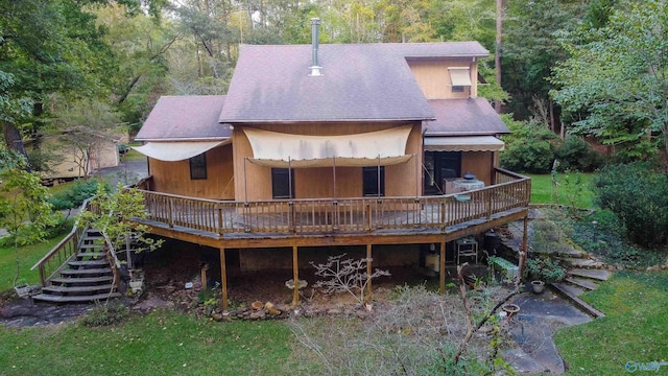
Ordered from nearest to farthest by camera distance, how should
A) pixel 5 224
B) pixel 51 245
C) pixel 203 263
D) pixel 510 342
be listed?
pixel 510 342 < pixel 5 224 < pixel 203 263 < pixel 51 245

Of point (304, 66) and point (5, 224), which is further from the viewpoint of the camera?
point (304, 66)

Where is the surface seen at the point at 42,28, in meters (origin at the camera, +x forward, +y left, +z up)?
(15.71, 10.35, 5.65)

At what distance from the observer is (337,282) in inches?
492

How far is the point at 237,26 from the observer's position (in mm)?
38594

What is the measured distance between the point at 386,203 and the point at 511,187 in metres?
3.87

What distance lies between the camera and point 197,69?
123ft

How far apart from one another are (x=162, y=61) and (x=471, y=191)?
30.6 metres

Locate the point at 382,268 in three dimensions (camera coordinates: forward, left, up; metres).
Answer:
(13.95, -1.53, -2.55)

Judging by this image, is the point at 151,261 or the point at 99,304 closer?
the point at 99,304

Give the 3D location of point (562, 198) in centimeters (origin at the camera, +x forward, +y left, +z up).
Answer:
(2044, -1053, -51)

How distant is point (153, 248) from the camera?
11.5 metres

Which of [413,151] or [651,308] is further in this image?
[413,151]

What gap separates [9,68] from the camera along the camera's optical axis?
15.9 meters

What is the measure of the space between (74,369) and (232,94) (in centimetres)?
813

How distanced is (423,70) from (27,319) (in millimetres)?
15421

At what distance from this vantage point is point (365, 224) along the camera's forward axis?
11664 mm

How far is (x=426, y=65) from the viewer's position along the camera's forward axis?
17.8 metres

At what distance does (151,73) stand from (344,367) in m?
32.6

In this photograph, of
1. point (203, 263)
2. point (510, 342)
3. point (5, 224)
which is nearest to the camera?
point (510, 342)

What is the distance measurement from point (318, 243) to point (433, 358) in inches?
251

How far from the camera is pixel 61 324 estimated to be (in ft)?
35.2

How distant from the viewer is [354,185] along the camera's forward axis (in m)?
13.6
